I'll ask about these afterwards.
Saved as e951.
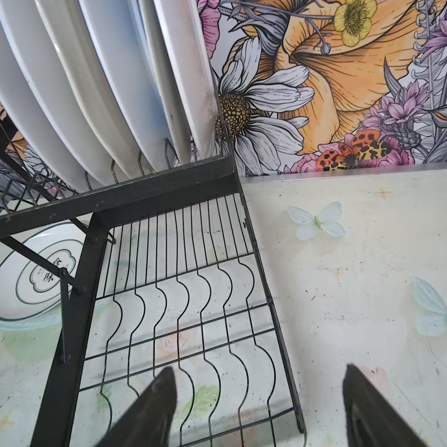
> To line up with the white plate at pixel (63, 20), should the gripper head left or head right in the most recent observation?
left
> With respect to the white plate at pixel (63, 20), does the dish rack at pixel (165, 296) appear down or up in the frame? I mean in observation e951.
down
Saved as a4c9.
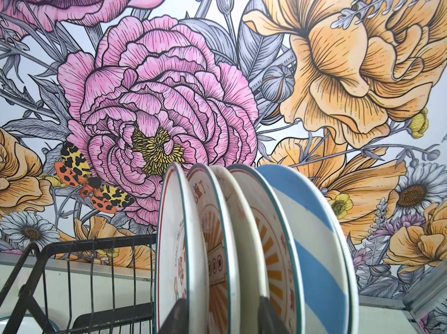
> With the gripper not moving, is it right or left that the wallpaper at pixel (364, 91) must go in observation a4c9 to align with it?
left
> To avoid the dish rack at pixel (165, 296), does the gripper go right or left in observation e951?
right
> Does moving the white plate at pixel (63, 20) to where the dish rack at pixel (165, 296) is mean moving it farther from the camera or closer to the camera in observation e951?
farther
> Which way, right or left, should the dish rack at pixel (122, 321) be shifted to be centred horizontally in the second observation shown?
right
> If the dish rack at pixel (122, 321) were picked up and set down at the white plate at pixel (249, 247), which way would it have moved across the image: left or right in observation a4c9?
right
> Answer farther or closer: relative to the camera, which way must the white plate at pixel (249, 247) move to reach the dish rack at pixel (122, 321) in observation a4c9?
farther
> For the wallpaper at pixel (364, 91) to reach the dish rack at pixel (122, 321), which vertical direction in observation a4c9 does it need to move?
down
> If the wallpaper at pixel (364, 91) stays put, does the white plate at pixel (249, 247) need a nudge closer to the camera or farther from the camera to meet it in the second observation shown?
farther
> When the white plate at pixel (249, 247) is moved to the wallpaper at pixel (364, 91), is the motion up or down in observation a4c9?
up
